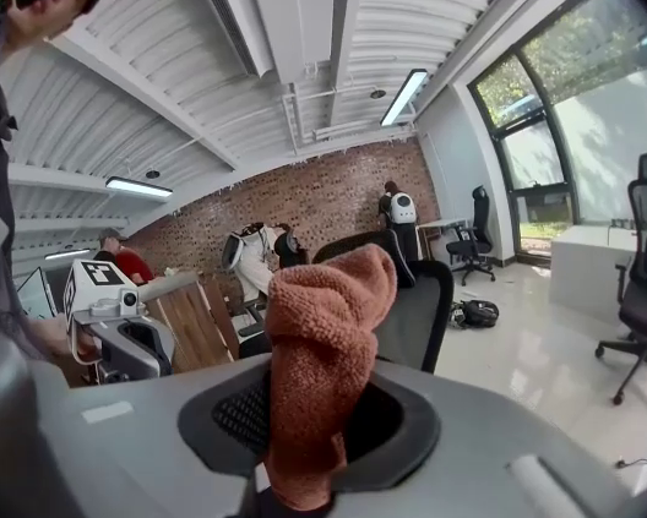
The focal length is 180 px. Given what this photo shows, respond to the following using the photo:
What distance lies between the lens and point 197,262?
315.4 cm

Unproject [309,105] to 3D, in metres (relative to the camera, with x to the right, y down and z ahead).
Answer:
(-0.176, -2.188, 2.202)

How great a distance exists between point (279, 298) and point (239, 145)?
3.40 meters

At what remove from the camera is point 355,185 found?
311.7 centimetres

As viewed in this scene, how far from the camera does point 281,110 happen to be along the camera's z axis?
2.11 meters

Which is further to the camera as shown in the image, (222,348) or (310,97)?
(310,97)

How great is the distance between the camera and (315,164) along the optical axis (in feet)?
10.02

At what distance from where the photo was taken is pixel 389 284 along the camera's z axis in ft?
0.32

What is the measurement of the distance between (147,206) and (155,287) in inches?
143.15

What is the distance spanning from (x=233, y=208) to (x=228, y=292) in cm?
157.7

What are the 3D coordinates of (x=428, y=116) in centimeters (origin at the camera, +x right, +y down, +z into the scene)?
(182.5, -244.7, 251.7)

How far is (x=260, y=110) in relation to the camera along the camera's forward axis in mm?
1787

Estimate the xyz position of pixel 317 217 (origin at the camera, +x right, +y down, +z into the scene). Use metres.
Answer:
(-0.092, -0.723, 3.155)

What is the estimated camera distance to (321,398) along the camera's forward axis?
70 mm

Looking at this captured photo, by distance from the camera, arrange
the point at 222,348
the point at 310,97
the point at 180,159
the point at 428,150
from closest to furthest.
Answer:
the point at 222,348
the point at 310,97
the point at 180,159
the point at 428,150

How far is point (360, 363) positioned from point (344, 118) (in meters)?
3.59

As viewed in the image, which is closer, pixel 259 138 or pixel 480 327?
pixel 480 327

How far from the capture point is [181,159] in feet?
7.48

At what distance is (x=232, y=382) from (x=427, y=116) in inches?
157.27

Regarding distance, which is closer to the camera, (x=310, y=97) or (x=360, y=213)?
(x=310, y=97)

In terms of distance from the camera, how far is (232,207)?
3084mm

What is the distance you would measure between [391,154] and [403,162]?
26.6 cm

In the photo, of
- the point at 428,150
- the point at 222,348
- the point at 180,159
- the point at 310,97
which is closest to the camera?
the point at 222,348
